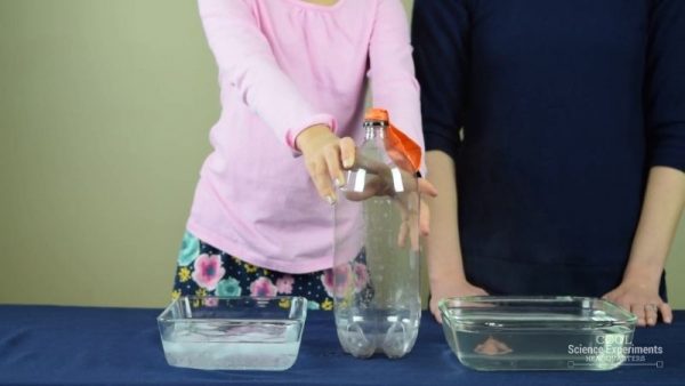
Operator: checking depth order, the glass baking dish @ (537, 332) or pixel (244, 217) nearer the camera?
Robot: the glass baking dish @ (537, 332)
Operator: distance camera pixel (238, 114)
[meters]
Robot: 1.882m
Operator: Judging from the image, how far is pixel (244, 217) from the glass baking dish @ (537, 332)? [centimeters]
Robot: 64.7cm
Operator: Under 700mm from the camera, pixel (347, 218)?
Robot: nope
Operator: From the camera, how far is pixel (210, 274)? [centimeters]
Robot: 188.2cm
